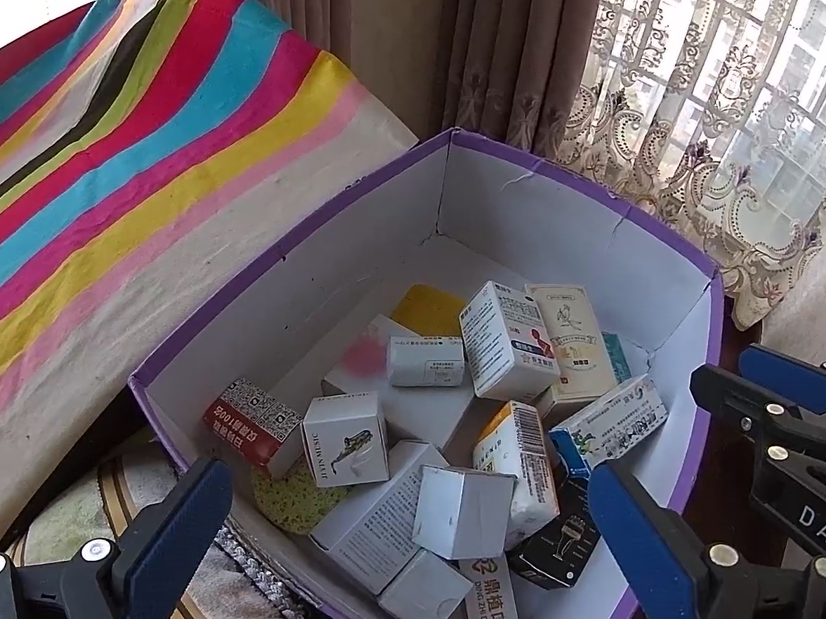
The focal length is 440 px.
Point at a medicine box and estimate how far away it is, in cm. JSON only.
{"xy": [343, 429], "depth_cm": 21.9}
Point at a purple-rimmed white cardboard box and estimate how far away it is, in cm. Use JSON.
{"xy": [464, 210], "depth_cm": 37.3}
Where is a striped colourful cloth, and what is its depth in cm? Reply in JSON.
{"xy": [70, 198], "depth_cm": 27.1}
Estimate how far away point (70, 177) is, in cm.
29.0
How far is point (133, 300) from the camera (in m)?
0.213
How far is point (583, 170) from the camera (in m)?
1.028
